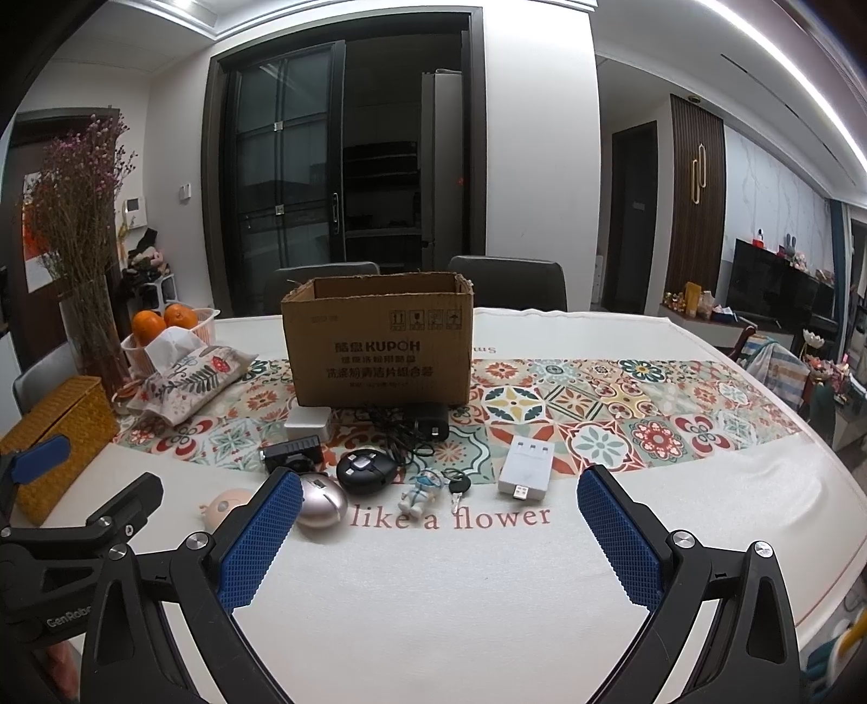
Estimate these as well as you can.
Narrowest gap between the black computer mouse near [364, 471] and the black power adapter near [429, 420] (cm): 5
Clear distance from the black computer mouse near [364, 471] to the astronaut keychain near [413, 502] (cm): 2
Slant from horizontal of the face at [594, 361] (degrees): 0
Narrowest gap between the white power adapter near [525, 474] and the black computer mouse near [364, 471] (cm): 10
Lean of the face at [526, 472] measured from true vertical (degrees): 89
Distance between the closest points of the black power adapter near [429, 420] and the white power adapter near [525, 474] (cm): 7
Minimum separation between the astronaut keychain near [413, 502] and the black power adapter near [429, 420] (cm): 6
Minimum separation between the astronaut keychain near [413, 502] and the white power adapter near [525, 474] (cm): 5
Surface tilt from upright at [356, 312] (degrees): 1
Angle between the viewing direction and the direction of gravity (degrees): 66
